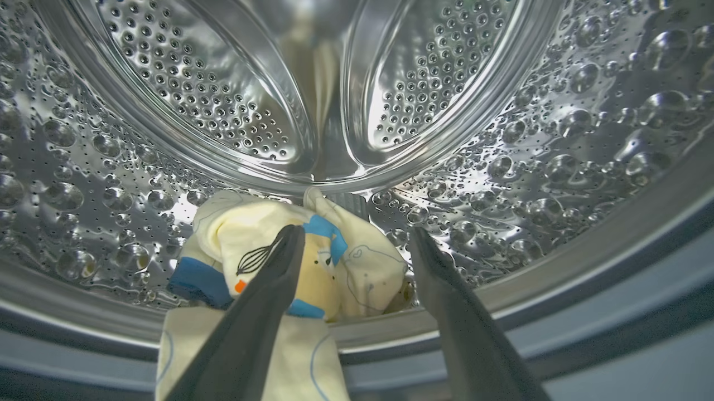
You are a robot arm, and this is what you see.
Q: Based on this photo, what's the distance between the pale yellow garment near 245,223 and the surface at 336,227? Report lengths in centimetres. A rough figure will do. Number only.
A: 10
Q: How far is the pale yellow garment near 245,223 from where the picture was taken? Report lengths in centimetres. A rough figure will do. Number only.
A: 24
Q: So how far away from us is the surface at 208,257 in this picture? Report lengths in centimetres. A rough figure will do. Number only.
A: 22
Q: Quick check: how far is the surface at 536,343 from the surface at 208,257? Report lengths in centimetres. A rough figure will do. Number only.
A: 22
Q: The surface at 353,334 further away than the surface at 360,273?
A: no
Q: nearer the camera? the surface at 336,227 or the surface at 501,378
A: surface at 501,378
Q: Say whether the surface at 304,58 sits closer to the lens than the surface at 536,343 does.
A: no
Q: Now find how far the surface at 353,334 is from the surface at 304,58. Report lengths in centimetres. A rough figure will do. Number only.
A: 30
